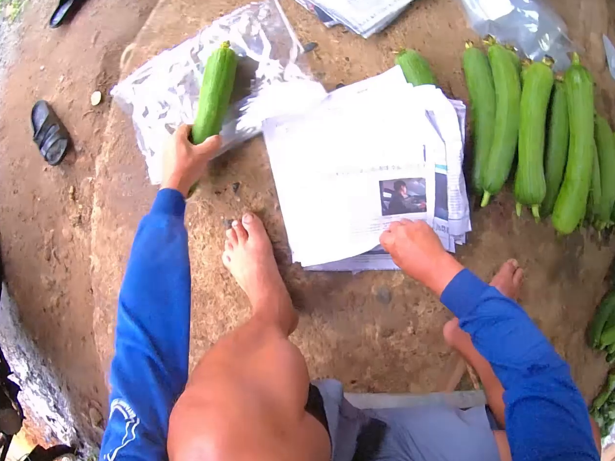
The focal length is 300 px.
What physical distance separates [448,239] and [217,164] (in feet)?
1.53

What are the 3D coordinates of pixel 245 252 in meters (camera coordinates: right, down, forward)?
(-0.118, 0.041, 0.563)

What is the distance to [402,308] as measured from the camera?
0.62 meters

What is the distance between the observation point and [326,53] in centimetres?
49.6

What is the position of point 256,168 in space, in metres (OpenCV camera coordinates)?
(-0.096, -0.117, 0.556)

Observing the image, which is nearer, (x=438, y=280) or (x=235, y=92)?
(x=438, y=280)

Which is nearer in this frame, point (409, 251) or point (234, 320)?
point (409, 251)

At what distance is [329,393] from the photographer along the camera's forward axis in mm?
320

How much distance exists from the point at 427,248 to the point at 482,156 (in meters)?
0.22

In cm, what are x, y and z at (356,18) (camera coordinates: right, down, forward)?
(8.4, -39.8, 45.1)

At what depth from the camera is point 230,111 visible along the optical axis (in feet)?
1.71

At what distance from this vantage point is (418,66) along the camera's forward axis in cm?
43.8

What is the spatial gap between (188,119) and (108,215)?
0.990ft

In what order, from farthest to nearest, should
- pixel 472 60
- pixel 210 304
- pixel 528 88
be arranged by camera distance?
pixel 210 304 → pixel 472 60 → pixel 528 88

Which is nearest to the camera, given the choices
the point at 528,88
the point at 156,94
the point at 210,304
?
the point at 528,88

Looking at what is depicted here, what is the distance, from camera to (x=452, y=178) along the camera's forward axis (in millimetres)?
472

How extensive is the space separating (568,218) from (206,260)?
730mm

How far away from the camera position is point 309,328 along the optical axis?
64.2 centimetres

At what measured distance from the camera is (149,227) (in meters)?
0.37

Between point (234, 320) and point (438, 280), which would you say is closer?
point (438, 280)

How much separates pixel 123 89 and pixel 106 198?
0.25 m

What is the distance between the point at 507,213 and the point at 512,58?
0.34m

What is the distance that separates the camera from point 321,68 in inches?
19.68
